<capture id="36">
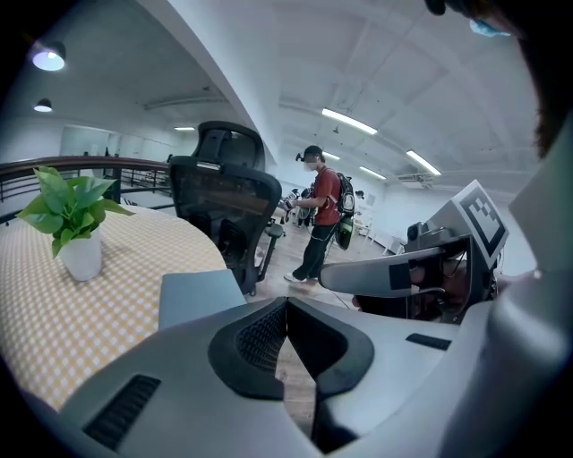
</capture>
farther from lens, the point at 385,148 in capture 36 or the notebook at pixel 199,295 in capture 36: point at 385,148 in capture 36
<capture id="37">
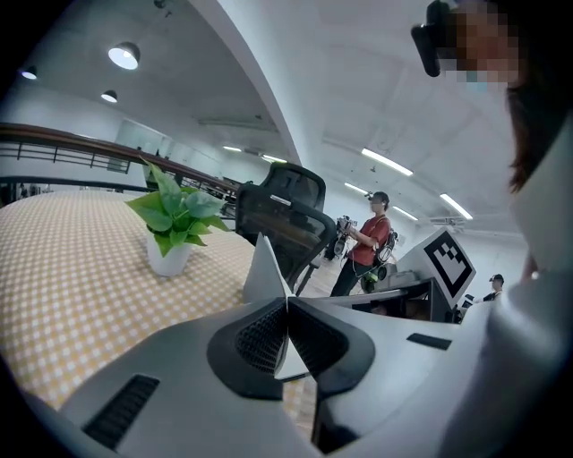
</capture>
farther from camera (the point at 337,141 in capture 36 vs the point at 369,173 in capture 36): point at 369,173 in capture 36
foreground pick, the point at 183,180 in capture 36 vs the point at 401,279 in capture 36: point at 401,279 in capture 36
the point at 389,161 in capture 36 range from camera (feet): 12.9
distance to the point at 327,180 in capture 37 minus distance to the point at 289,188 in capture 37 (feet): 14.9
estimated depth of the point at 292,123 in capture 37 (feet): 6.0
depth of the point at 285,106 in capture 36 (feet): 9.6
